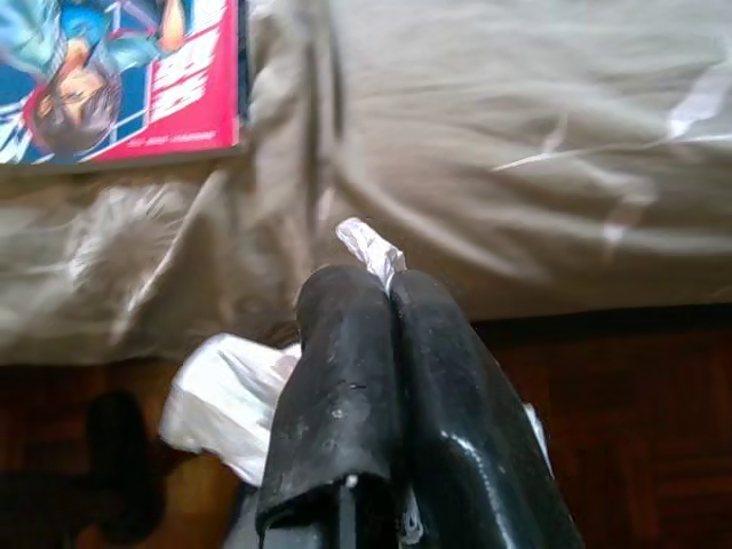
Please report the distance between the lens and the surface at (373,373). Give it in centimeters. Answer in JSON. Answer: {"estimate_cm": 5.8}
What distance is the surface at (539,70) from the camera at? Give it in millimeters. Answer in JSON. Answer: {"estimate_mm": 281}
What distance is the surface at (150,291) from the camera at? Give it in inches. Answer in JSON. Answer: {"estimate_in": 11.1}
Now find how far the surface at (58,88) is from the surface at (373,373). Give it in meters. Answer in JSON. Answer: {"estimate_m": 0.305}
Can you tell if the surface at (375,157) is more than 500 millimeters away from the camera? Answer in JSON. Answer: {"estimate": false}
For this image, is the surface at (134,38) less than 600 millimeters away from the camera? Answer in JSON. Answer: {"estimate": true}
